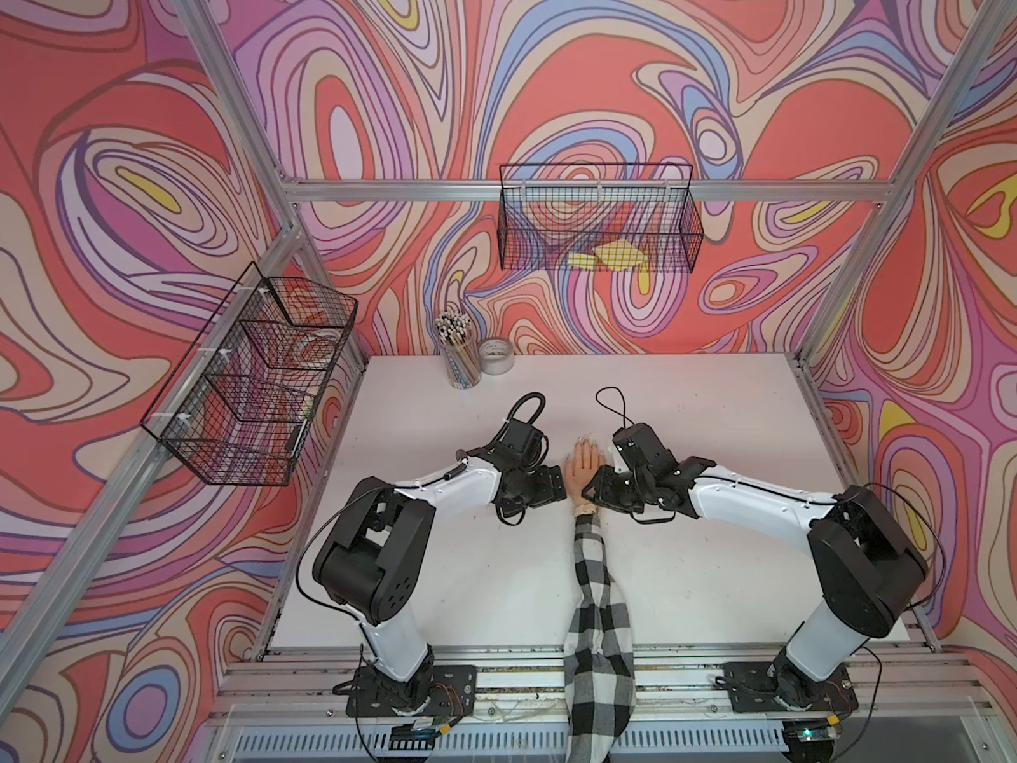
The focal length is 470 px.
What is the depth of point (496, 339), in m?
1.217
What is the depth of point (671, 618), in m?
0.821
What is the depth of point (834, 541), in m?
0.464
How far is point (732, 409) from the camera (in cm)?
112.4
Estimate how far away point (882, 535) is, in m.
0.480
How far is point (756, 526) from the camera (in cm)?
56.4
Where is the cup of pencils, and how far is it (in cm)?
(461, 355), 108.5 cm
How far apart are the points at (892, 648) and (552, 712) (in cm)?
61.0
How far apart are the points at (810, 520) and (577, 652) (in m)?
0.455
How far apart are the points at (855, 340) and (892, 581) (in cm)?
75.1
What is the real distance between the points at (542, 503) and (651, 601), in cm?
26.4
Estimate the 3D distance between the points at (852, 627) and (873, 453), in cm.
64.9
